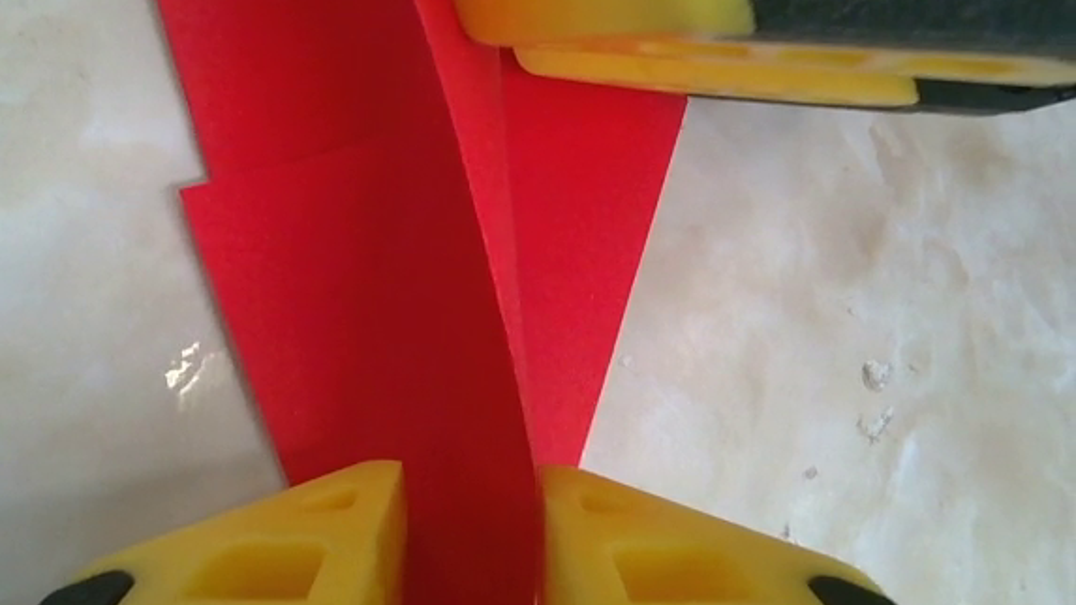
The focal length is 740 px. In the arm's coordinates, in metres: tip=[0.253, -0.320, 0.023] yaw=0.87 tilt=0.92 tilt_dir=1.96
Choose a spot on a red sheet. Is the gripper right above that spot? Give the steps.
Red sheet: pixel (421, 215)
Spot straight below the gripper: (471, 499)
Offset right in the image ≈ -0.008 m
Offset up in the image ≈ 0.036 m
Image right, in the arm's axes = (cos(yaw), sin(yaw)) = (cos(0.87), sin(0.87)) = (0.645, 0.764)
Image up, in the arm's axes = (-sin(yaw), cos(yaw)) = (-0.764, 0.645)
Move = offset right · image right + offset up · image up = -0.008 · (0.645, 0.764) + 0.036 · (-0.764, 0.645) = (-0.033, 0.017) m
New position = tip + move = (0.253, -0.320) + (-0.033, 0.017) = (0.220, -0.303) m
Length of the move = √((-0.033)² + 0.017²) = 0.037 m
Lined up (within 0.02 m)? 0.037 ≥ 0.02, so no
